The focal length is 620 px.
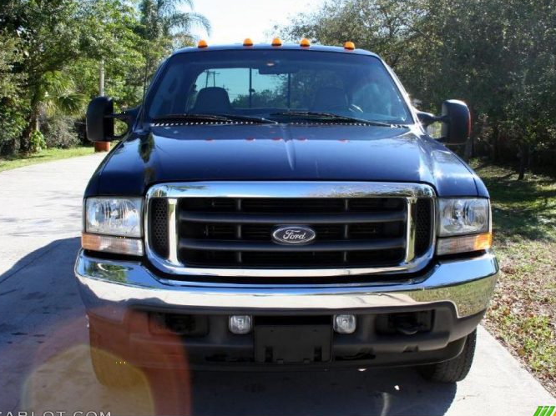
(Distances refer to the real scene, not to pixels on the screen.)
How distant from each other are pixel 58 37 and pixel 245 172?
58.3 ft

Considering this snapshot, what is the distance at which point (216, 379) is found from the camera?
3.61 metres

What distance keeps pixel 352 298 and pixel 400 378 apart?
120cm

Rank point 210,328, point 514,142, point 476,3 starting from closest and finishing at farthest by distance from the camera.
point 210,328 < point 476,3 < point 514,142

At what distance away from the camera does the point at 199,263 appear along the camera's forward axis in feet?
9.26

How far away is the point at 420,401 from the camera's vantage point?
11.1 feet

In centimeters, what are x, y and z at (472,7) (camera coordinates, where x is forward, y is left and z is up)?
(1108, -354, 365)

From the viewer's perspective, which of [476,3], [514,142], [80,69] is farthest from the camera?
[80,69]

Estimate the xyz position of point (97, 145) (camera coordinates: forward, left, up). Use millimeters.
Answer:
(23231, 6813, 2362)

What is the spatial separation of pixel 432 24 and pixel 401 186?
11.1m

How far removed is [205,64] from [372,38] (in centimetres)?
1176

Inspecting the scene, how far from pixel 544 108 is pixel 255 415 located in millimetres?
9640

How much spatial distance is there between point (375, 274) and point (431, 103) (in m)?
11.2

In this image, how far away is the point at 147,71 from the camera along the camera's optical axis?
34625 mm

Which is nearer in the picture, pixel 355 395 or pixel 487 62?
pixel 355 395

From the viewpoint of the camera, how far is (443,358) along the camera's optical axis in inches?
118

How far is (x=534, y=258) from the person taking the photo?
7.26 meters

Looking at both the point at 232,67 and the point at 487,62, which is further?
the point at 487,62

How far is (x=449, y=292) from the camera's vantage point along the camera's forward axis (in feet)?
9.25

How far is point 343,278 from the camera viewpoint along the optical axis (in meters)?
2.82

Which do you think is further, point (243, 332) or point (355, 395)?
point (355, 395)

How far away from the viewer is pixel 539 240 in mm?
8537

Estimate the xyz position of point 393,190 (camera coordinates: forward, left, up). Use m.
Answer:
(2.83, -0.53, 0.08)
